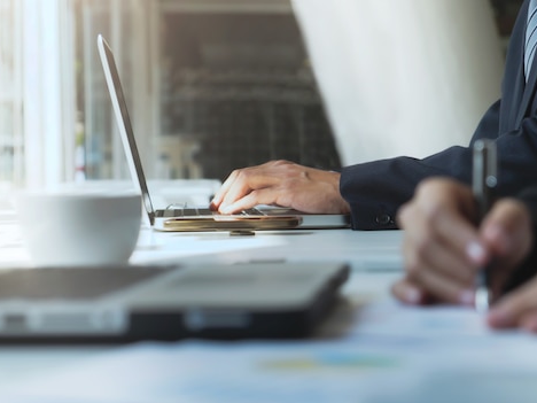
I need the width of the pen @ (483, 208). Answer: 1 cm
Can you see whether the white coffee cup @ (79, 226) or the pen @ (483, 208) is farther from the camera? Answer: the white coffee cup
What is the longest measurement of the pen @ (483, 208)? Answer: 12 cm
